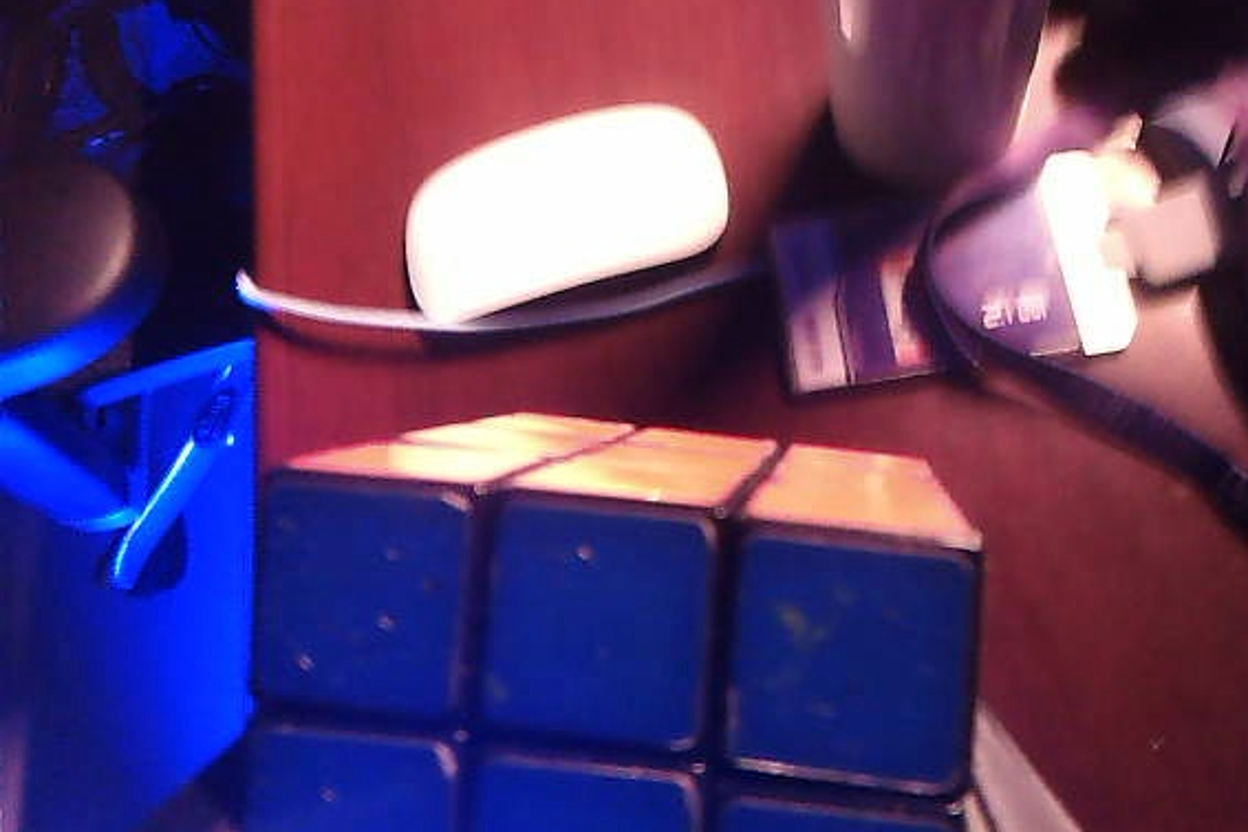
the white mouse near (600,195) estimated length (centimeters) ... 11.4
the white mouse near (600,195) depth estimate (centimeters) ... 34.2
